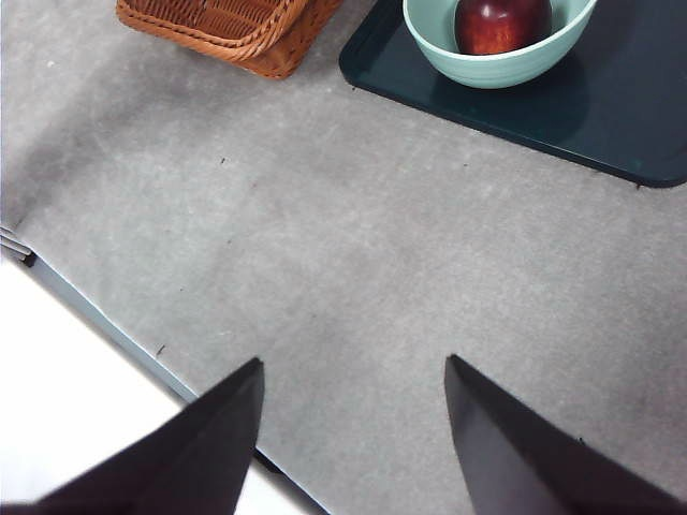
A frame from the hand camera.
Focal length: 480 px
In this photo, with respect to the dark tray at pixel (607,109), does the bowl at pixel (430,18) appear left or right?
left

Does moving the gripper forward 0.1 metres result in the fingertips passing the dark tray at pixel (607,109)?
no

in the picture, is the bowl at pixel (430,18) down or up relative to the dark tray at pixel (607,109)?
up

